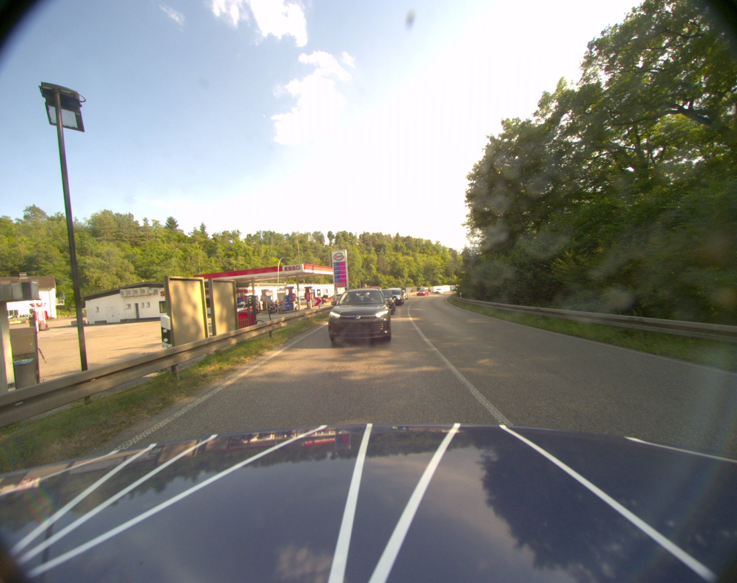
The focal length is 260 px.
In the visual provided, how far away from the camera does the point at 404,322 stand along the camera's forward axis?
13.0 m

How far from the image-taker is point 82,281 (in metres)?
72.6

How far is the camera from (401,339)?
859 centimetres

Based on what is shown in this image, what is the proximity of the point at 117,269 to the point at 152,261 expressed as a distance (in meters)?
16.4

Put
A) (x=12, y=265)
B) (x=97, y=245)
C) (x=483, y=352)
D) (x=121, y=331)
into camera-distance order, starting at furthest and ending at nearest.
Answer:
(x=97, y=245), (x=12, y=265), (x=121, y=331), (x=483, y=352)

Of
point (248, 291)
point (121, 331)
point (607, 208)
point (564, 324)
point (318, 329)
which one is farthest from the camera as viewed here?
point (248, 291)

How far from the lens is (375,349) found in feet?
24.3

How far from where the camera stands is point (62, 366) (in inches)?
376

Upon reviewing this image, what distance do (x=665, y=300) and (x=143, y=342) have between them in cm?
2322

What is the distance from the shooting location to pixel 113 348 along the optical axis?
13.5 metres

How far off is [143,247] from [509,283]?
98.1 meters

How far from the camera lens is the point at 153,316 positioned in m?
32.0

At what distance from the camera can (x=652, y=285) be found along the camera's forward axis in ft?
27.9

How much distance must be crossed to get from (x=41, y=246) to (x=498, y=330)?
338ft

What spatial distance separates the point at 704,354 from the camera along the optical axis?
532cm

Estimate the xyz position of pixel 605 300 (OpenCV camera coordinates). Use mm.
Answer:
(8143, 202, 8955)

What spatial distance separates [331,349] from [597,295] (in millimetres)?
11089

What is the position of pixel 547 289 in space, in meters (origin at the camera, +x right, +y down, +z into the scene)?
(9.71, -0.29, 14.13)

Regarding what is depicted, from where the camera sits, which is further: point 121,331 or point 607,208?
point 121,331

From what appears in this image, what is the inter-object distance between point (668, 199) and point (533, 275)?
8.26 metres

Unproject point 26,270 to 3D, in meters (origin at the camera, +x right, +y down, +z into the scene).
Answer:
(-85.29, -6.04, 64.28)

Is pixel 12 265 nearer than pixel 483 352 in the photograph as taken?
No

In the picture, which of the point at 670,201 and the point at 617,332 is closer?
the point at 617,332
